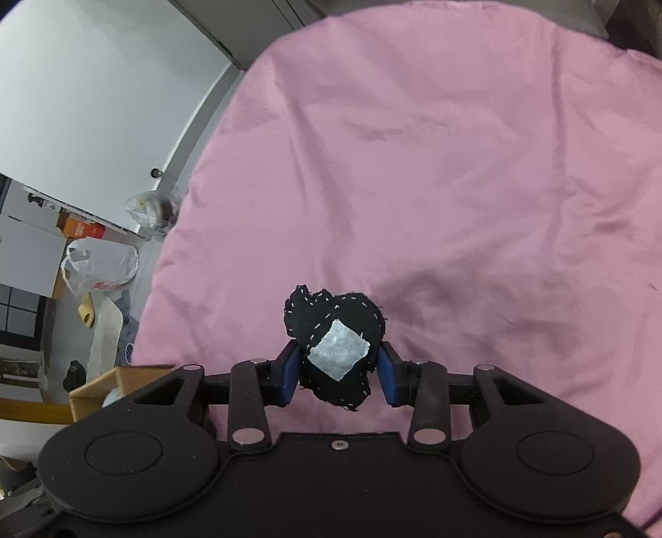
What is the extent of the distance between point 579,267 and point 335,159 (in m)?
0.208

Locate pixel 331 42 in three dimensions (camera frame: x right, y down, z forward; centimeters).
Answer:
(-1.0, -26.9, 28.7)

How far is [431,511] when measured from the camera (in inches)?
1.45

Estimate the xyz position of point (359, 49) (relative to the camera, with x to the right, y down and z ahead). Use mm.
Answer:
(21, -239, 267)

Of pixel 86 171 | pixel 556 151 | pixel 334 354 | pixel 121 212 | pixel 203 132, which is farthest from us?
pixel 203 132

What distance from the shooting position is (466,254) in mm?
195

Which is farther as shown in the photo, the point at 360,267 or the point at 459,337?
the point at 360,267

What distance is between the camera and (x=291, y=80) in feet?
0.981

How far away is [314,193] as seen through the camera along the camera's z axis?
252 mm

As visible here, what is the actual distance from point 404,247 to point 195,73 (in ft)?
4.561

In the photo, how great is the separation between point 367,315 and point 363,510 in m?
0.097

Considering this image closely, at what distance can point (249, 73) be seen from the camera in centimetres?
36.2

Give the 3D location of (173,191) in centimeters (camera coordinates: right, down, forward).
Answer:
(-71.2, -35.0, 115.9)

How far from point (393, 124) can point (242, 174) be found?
0.162 metres

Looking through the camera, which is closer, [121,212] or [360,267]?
[360,267]

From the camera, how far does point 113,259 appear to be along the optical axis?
3.411 feet

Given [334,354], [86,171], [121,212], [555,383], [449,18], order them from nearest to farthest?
[334,354]
[555,383]
[449,18]
[86,171]
[121,212]

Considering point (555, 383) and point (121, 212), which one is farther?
point (121, 212)

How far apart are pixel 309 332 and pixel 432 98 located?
218 millimetres

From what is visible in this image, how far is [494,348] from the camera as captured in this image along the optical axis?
0.571 feet

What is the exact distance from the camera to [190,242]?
320 millimetres

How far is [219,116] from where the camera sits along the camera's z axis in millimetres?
1183

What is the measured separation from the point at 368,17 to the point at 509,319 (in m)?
0.354
